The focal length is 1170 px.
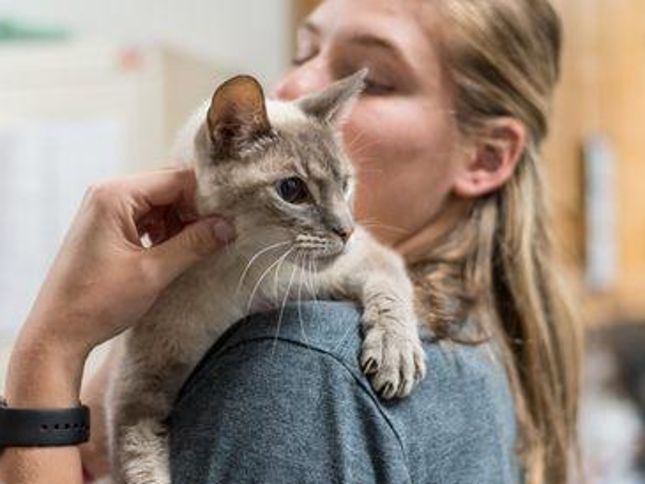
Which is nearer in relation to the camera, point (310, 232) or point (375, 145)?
point (310, 232)

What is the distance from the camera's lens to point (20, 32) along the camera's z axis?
157cm

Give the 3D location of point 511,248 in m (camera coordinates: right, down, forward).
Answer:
(0.19, 0.01, 1.16)

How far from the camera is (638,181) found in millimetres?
3206

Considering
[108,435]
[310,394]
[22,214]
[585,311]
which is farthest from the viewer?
[585,311]

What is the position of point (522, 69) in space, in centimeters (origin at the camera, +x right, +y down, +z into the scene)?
(20, -18, 118)

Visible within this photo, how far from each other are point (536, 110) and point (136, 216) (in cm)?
50

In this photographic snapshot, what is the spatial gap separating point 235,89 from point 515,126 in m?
0.41

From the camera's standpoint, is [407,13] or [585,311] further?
[585,311]

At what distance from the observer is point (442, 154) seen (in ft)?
3.73

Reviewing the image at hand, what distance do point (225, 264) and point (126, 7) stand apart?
0.88 metres

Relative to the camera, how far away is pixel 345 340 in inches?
34.2

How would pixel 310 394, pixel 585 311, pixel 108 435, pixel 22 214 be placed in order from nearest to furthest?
pixel 310 394 → pixel 108 435 → pixel 22 214 → pixel 585 311

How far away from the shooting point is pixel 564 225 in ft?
7.49

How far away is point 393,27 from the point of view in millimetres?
1084

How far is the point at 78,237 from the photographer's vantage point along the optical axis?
0.85 m

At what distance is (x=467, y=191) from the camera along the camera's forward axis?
3.82 ft

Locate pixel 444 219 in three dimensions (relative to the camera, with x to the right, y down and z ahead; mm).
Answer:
(123, -22, 1172)

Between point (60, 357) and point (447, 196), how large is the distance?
461mm

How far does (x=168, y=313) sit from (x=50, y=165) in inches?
25.5

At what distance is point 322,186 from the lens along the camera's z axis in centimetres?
93

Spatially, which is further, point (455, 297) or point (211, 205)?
point (455, 297)

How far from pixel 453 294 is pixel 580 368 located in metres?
0.30
